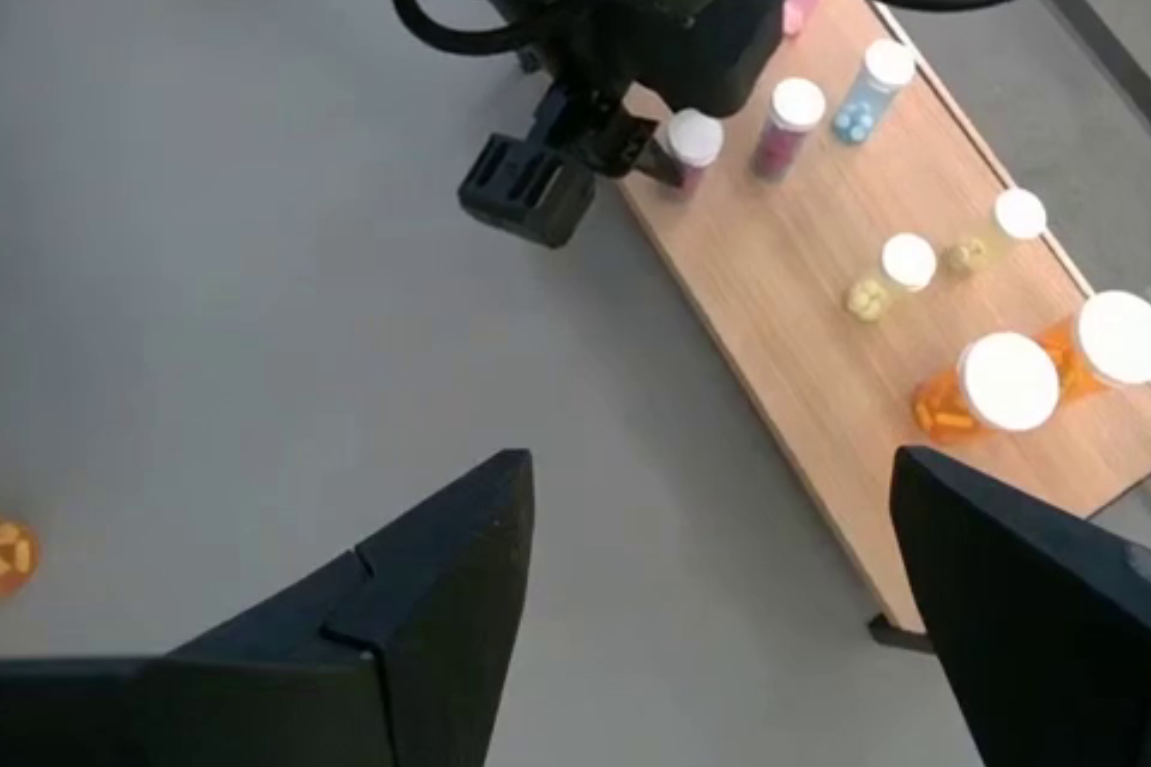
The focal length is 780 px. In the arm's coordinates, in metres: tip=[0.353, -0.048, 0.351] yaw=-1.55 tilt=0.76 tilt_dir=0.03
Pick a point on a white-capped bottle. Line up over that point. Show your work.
White-capped bottle: at (691, 145)
Where the gripper would land: (678, 640)
Offset right in the image ~ 0.004 m
Offset up in the image ~ 0.213 m
Image right, in the arm's axes = (cos(yaw), sin(yaw)) = (cos(-1.55), sin(-1.55)) = (0.021, -1.000)
Image up, in the arm's axes = (-sin(yaw), cos(yaw)) = (1.000, 0.021)
Move = offset right * image right + offset up * image up = 0.004 * (0.021, -1.000) + 0.213 * (1.000, 0.021) = (0.213, 0.000) m
Goal = tip + move = (0.353, -0.048) + (0.213, 0.000) = (0.566, -0.048) m
Length of the move = sqrt(0.213**2 + 0.000**2) = 0.213 m
Lined up before moving (within 0.02 m)? 0.213 >= 0.02, so no
